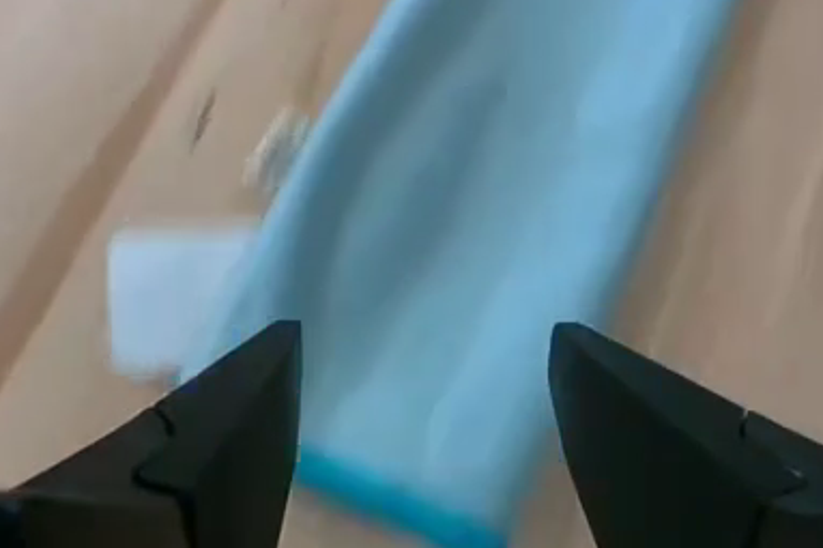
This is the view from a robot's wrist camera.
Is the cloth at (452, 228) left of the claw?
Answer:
nope
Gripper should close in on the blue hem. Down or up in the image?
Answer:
down
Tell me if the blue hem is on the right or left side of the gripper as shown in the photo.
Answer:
left
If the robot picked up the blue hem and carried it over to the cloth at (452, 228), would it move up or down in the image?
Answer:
up
